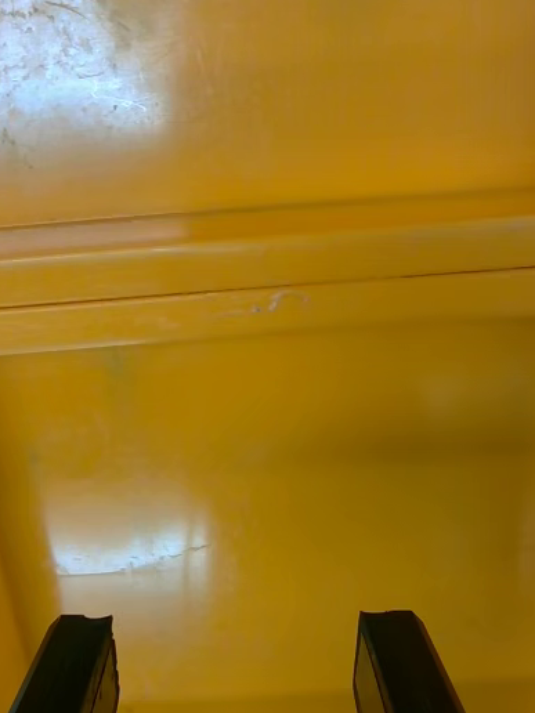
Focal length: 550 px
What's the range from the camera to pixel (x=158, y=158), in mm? approximately 212 mm
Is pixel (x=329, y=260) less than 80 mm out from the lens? nope
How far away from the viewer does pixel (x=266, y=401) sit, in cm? approximately 24.4 cm
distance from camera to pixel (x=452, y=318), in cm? approximately 17.0 cm
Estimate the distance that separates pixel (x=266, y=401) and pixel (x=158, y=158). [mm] approximately 111 mm
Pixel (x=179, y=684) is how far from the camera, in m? approximately 0.295 m
